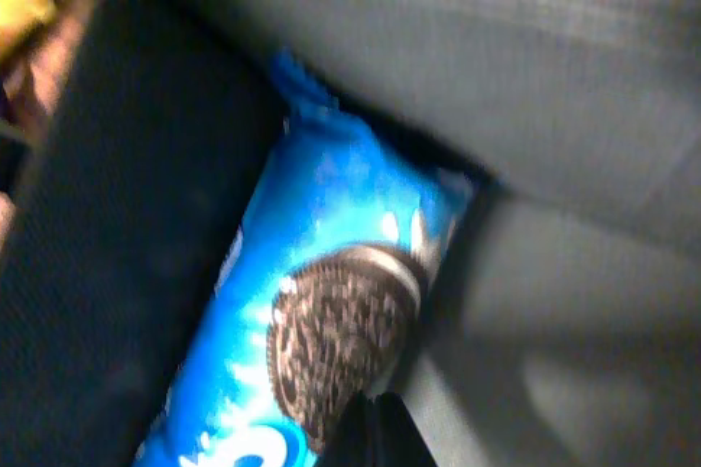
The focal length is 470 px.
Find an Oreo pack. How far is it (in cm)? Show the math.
Pixel: (350, 219)
Edge pixels: (216, 292), (396, 356)
Apparent size = sqrt((396 - 216)^2 + (356 - 292)^2) = 191 px
Physical size: about 3.9 cm
Depth = focal length * physical size / apparent size = 470 * 3.9 / 191 = 9.6 cm
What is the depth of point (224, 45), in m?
0.08
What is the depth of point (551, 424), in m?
0.11
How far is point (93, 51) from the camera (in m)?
0.06
